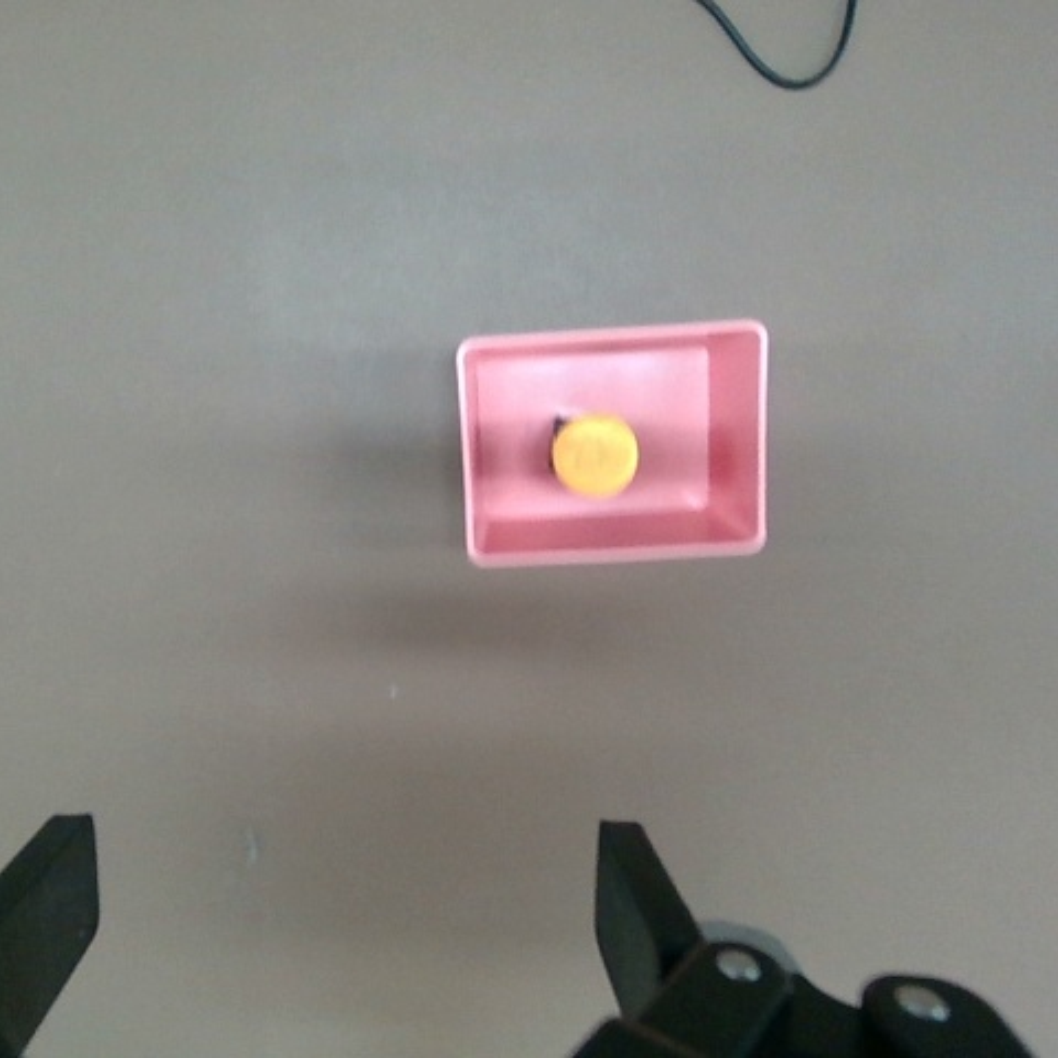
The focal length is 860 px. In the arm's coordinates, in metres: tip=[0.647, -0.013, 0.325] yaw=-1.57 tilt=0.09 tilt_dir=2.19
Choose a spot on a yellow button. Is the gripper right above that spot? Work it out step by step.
Yellow button: at (594, 446)
Spot straight below the gripper: (430, 537)
Error right in the picture ≈ 0.080 m
Error up in the picture ≈ 0.058 m
Picture right, in the arm's axes = (cos(yaw), sin(yaw)) = (cos(-1.57), sin(-1.57)) = (0.001, -1.000)
Picture up, in the arm's axes = (-sin(yaw), cos(yaw)) = (1.000, 0.001)
Move = error right × picture right + error up × picture up = 0.080 × (0.001, -1.000) + 0.058 × (1.000, 0.001) = (0.058, -0.080) m
Goal = tip + move = (0.647, -0.013) + (0.058, -0.080) = (0.705, -0.093) m
Length of the move = √(0.058² + (-0.080)²) = 0.099 m
Lined up (within 0.02 m)? 0.099 ≥ 0.02, so no
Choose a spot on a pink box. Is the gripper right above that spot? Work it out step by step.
Pink box: at (686, 384)
Spot straight below the gripper: (430, 537)
Error right in the picture ≈ 0.141 m
Error up in the picture ≈ 0.086 m
Picture right, in the arm's axes = (cos(yaw), sin(yaw)) = (cos(-1.57), sin(-1.57)) = (0.001, -1.000)
Picture up, in the arm's axes = (-sin(yaw), cos(yaw)) = (1.000, 0.001)
Move = error right × picture right + error up × picture up = 0.141 × (0.001, -1.000) + 0.086 × (1.000, 0.001) = (0.086, -0.141) m
Goal = tip + move = (0.647, -0.013) + (0.086, -0.141) = (0.733, -0.154) m
Length of the move = √(0.086² + (-0.141)²) = 0.165 m
Lined up (within 0.02 m)? 0.165 ≥ 0.02, so no
